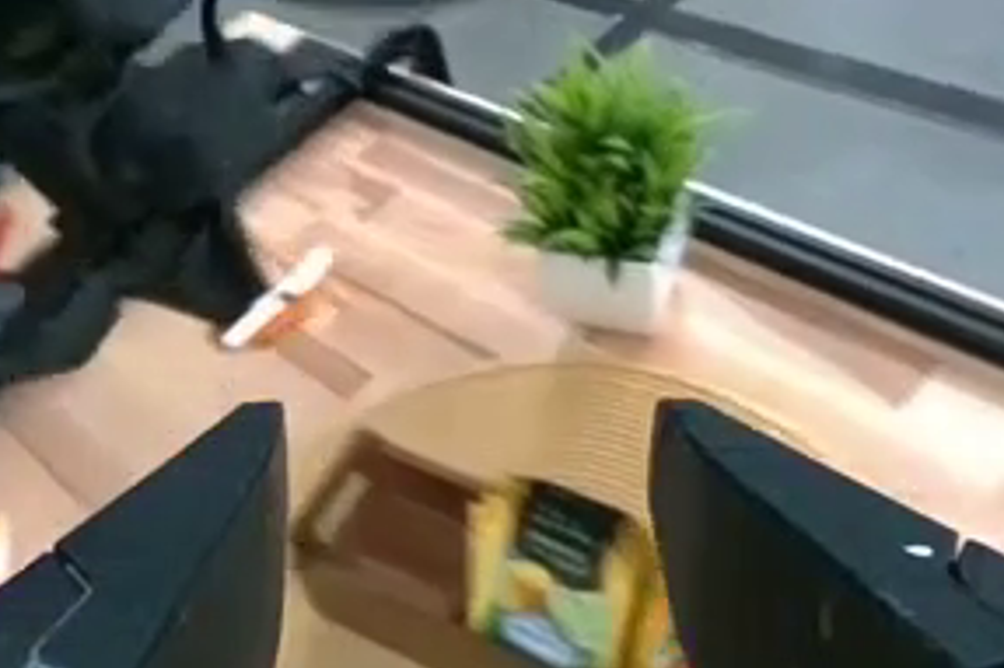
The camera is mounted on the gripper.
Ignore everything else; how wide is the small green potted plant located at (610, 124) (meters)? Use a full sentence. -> The width across the small green potted plant located at (610, 124) works out to 0.082 m.
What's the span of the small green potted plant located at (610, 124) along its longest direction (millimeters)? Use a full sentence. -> End to end, the small green potted plant located at (610, 124) spans about 150 mm.
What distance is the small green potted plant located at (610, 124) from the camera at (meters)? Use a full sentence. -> The small green potted plant located at (610, 124) lies at roughly 0.559 m from the camera.
